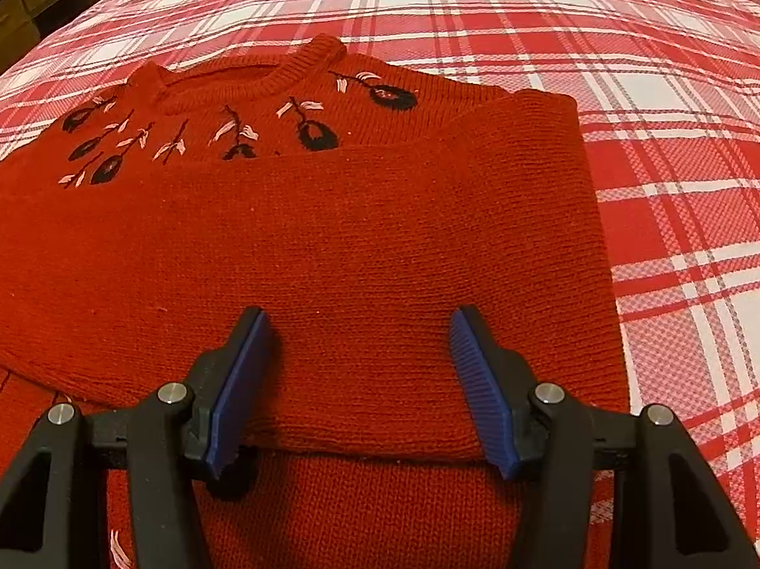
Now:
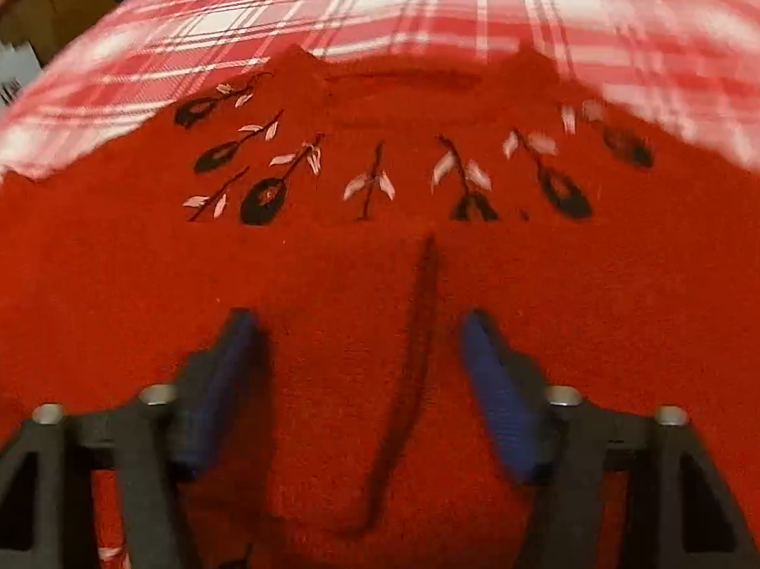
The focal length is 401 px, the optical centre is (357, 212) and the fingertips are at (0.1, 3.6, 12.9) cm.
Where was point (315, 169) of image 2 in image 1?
[142, 145]
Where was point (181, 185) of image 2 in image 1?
[59, 170]
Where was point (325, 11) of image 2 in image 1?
[188, 34]
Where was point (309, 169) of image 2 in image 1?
[138, 146]
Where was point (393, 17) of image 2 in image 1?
[234, 31]
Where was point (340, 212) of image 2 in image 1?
[150, 167]
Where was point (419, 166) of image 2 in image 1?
[207, 131]
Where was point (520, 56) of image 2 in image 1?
[314, 44]
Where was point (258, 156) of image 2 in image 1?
[110, 143]
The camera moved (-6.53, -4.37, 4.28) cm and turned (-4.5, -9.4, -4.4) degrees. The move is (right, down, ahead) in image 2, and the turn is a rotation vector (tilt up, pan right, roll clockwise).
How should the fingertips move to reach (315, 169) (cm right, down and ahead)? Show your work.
Same point in image 1: (142, 145)
Lens distortion: too large to triangulate
Depth by eye ≈ 17.0 cm
Right of the camera = (x − centre x) × depth / focal length = (315 − 357) × 17.0 / 401 = -1.8 cm
Down from the camera = (y − centre y) × depth / focal length = (169 − 212) × 17.0 / 401 = -1.8 cm
Offset = (right, down, depth) − fingertips = (-1.8, -1.8, 17.0) − (0.1, 3.6, 12.9) = (-1.9, -5.4, 4.1) cm
Between the fingers? no
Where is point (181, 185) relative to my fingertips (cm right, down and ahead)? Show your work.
Same point in image 1: (59, 170)
Lens distortion: too large to triangulate
Depth by eye ≈ 18.4 cm
Right of the camera ≈ -8.7 cm
Down from the camera ≈ -1.3 cm
Offset = (right, down, depth) − fingertips = (-8.7, -1.3, 18.4) − (0.1, 3.6, 12.9) = (-8.8, -4.9, 5.5) cm
Between the fingers? no
